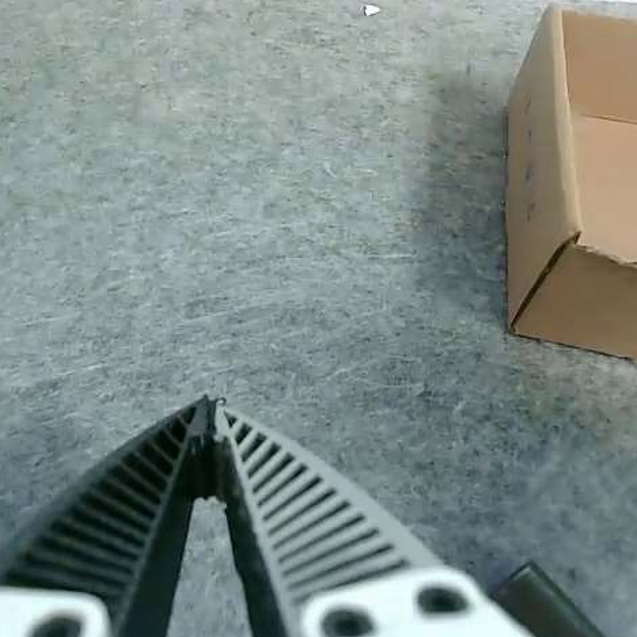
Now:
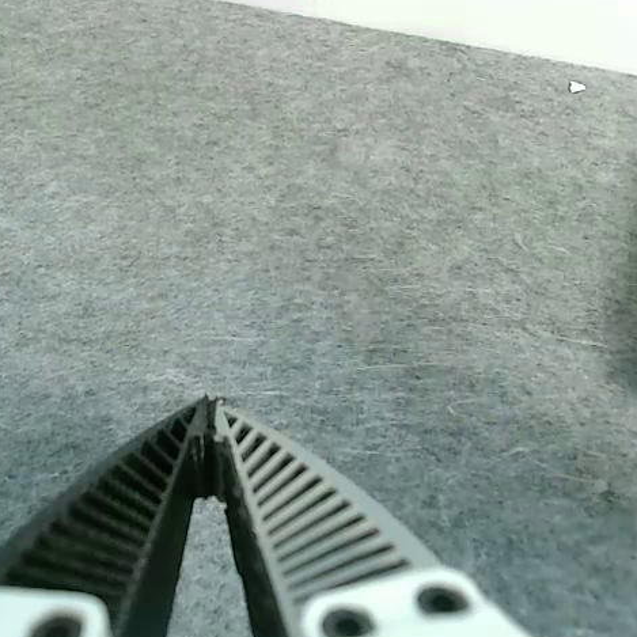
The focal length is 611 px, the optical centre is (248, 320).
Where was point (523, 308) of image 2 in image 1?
[336, 234]
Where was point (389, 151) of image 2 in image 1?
[194, 100]
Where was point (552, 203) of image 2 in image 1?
[356, 127]
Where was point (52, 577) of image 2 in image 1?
on the gripper
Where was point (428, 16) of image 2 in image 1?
out of view
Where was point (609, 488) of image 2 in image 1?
[425, 388]
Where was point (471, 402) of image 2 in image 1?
[294, 335]
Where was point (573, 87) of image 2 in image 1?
[368, 10]
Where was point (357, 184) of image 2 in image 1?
[165, 138]
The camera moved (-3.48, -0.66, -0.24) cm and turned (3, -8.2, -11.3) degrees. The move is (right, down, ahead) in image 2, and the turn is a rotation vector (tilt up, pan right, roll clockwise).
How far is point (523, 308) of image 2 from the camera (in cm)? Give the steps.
In image 1: (336, 234)
Lens distortion: small
With the camera's turn undone = (336, 234) rotated by (-3, 8.2, 11.3) degrees = (439, 292)
Disparity in x = 439 - 523 = -84 px
Pixels from centre = 439 - 248 = 191 px
Depth = (focal length × move right - pixels from centre × move ahead) / disparity = (611 × (-3.48) - 191 × (-0.24)) / (-84) = (-2126.28 - (-45.84)) / (-84) = -2080.44 / (-84) = 24.8 cm
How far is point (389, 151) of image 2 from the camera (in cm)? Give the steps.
In image 1: (194, 100)
Lens distortion: small
With the camera's turn undone = (194, 100) rotated by (-3, 8.2, 11.3) degrees = (322, 137)
Disparity in x = 322 - 389 = -67 px
Pixels from centre = 322 - 248 = 74 px
Depth = (focal length × move right - pixels from centre × move ahead) / disparity = (611 × (-3.48) - 74 × (-0.24)) / (-67) = (-2126.28 - (-17.76)) / (-67) = -2108.52 / (-67) = 31.5 cm
